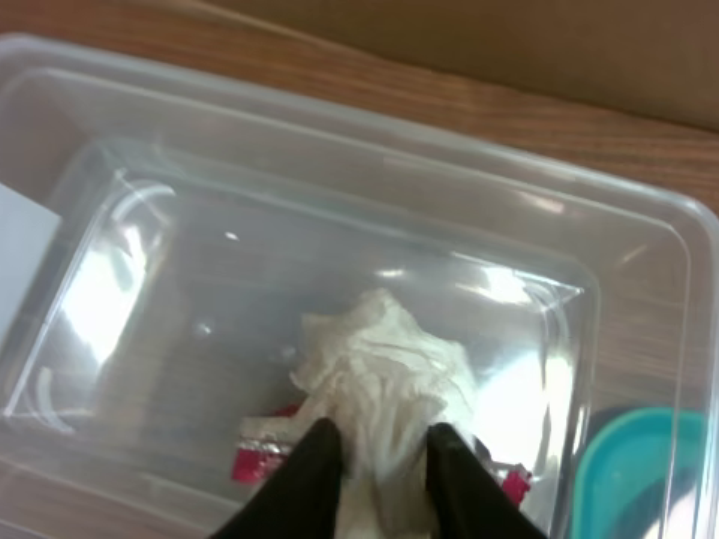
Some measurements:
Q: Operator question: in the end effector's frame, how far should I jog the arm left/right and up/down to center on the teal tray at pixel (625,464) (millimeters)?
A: Shift 126 mm to the right and 129 mm down.
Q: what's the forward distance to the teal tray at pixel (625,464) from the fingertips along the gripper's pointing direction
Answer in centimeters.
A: That'd be 11.1 cm.
